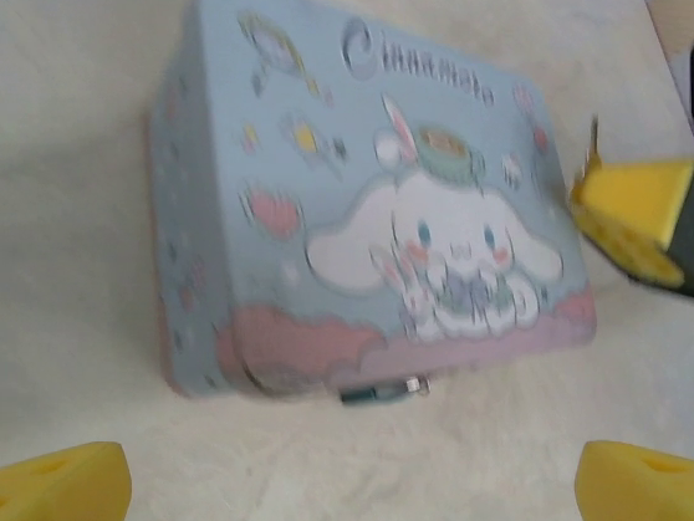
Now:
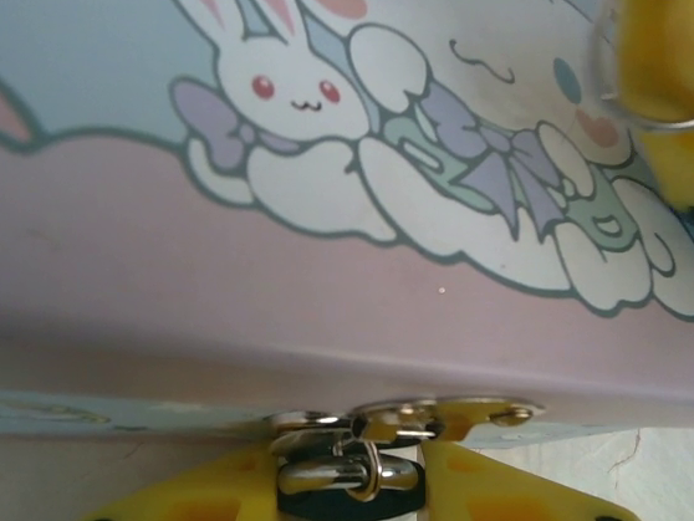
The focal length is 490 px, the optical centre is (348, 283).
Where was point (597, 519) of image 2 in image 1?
on the gripper
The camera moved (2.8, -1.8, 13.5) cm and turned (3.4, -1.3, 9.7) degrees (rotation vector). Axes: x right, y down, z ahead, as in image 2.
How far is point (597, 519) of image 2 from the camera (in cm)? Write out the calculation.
In image 1: it moves with the camera, so can't triangulate
Estimated depth ≈ 6.3 cm
